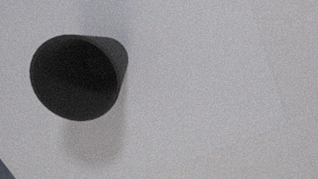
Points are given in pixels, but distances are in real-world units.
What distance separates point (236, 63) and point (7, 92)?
0.311m

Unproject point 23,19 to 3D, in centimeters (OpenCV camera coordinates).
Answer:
(-16.5, -8.6, 32.1)

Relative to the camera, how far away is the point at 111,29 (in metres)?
0.317

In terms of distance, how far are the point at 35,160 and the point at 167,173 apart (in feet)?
0.648

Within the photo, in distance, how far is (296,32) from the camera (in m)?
0.304

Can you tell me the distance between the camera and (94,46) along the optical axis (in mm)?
321

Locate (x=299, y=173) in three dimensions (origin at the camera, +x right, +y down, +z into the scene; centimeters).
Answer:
(21.9, 13.0, 36.5)

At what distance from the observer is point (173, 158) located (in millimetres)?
367

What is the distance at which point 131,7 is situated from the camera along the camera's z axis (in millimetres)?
308

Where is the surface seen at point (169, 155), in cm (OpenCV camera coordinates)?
(1.7, 9.8, 36.6)

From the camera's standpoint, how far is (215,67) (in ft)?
1.059

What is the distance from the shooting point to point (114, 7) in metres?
0.309

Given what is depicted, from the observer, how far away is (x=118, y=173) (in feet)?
1.247

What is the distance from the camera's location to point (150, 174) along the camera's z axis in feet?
1.240

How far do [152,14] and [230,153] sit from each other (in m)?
0.228
